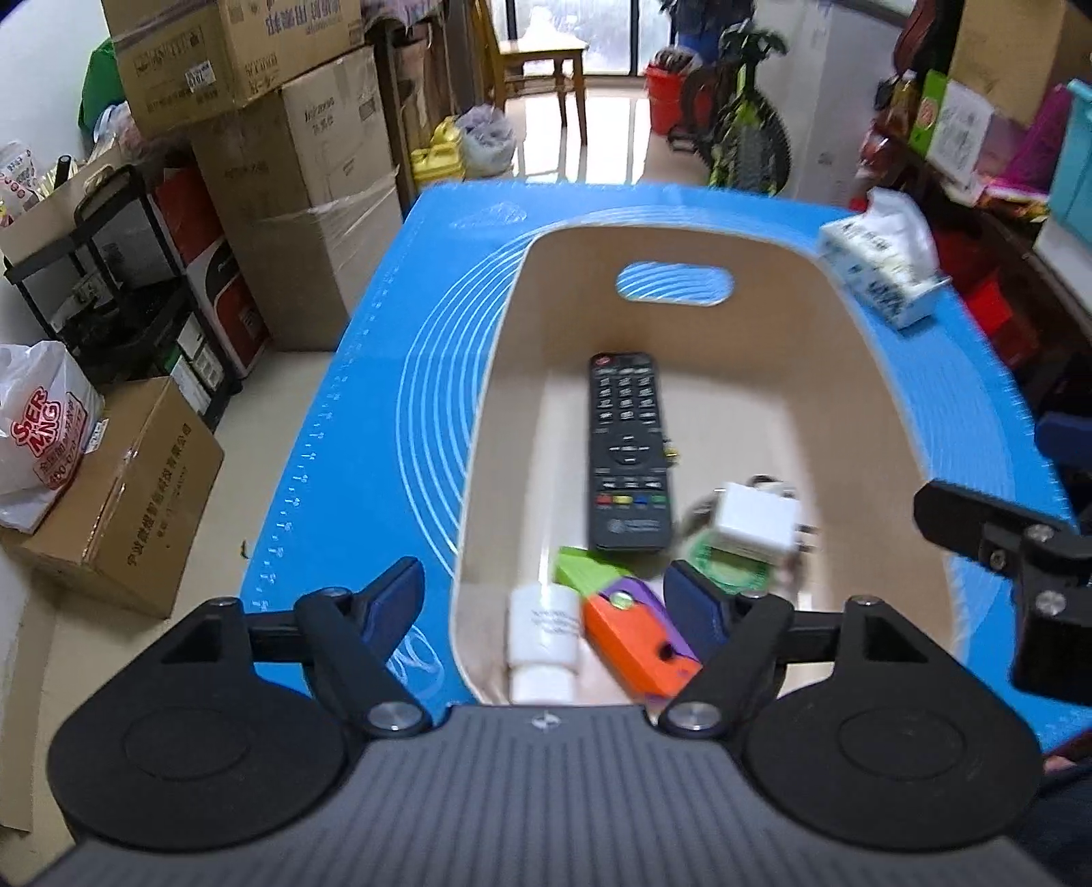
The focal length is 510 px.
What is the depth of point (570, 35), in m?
2.305
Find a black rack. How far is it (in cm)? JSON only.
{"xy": [119, 340], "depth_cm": 72.9}
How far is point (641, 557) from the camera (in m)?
0.286
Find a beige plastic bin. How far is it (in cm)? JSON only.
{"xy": [771, 376], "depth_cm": 36.1}
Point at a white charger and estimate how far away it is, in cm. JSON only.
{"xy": [756, 525], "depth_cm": 25.8}
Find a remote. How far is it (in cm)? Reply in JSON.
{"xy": [627, 460], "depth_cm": 31.0}
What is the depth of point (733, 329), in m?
0.356
